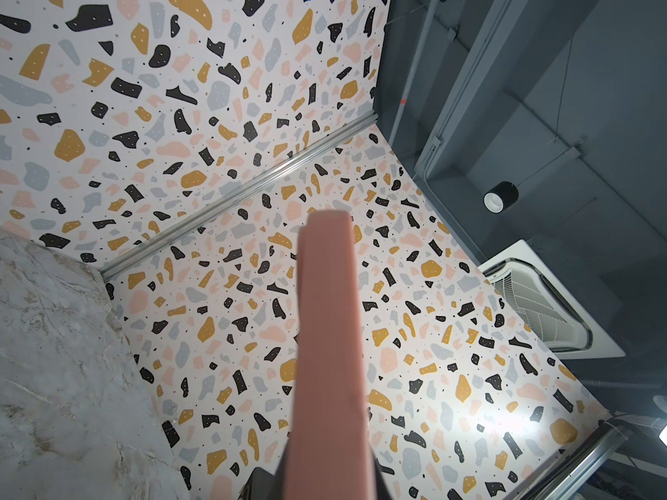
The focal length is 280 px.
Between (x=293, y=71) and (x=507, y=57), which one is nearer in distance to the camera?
(x=293, y=71)

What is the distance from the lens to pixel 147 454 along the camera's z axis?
514 millimetres

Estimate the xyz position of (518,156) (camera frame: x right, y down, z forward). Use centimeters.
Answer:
(173.6, -82.0, 275.3)

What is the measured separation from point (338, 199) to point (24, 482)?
0.822m

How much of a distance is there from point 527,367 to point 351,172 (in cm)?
74.5

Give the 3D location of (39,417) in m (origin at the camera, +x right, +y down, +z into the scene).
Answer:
(-0.412, 0.218, 0.367)

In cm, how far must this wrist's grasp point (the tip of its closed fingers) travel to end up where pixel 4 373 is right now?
52.8

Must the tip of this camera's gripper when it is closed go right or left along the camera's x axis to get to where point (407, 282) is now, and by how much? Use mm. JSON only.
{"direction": "right", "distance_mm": 227}

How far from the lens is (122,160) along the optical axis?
0.573m

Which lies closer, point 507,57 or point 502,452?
point 502,452

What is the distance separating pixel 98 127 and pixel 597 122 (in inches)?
115.46

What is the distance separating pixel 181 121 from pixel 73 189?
0.247 meters

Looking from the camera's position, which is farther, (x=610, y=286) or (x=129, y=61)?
(x=610, y=286)

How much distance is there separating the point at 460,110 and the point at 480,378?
7.904ft

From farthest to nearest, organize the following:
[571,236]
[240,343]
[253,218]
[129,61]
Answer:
[571,236], [253,218], [240,343], [129,61]

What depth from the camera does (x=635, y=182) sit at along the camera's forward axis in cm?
212.4

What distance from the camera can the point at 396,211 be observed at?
0.927 m

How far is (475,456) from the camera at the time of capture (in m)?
0.693

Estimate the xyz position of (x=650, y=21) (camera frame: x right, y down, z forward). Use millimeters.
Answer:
(1810, -1222, 1747)

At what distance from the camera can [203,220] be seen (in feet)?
2.733

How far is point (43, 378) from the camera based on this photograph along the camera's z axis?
0.405 m

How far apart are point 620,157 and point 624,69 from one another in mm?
547

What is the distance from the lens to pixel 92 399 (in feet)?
1.531

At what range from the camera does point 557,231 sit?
272.3 centimetres

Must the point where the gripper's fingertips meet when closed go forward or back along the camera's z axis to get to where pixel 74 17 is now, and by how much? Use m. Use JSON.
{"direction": "forward", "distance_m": 0.299}

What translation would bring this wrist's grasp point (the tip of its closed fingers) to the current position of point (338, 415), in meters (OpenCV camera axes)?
(0.005, -0.025, -0.039)

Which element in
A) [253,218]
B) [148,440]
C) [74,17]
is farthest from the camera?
[253,218]
